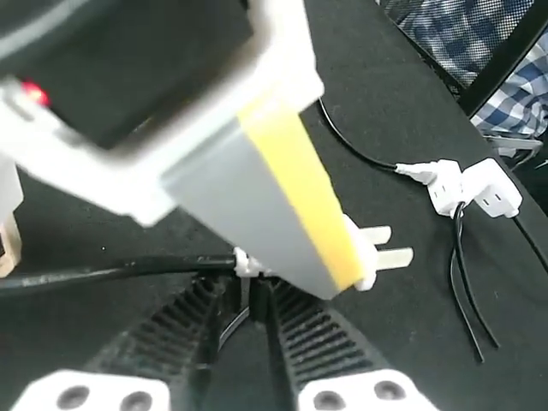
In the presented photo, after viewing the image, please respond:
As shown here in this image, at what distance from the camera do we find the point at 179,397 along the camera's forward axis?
0.075 metres

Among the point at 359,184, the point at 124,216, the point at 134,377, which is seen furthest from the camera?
the point at 359,184

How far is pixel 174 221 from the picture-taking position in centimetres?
26.8

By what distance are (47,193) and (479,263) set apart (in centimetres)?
36.0

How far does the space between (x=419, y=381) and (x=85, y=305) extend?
0.229m

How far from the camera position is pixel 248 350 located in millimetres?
243

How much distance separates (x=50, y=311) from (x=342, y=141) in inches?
10.91

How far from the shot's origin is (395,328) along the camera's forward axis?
292mm

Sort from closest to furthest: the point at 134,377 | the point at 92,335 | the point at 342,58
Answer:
the point at 134,377 → the point at 92,335 → the point at 342,58

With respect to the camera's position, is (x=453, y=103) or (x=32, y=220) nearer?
(x=32, y=220)

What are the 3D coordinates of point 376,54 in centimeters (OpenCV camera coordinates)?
(13.3, -18.3, 48.5)

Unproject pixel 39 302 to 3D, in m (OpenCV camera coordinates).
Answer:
(-0.125, 0.055, 0.214)

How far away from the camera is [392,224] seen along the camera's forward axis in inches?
13.62

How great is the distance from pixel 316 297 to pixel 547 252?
416mm

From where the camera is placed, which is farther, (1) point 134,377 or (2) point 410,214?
(2) point 410,214

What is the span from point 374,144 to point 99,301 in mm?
290

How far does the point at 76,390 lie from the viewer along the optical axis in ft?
0.236

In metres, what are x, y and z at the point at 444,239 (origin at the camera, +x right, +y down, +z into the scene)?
(0.163, 0.034, 0.361)

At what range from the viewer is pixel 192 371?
0.271 feet

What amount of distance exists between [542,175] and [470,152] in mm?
623

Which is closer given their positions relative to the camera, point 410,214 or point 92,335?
point 92,335

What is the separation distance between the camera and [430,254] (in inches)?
13.55

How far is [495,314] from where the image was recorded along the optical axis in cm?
33.7
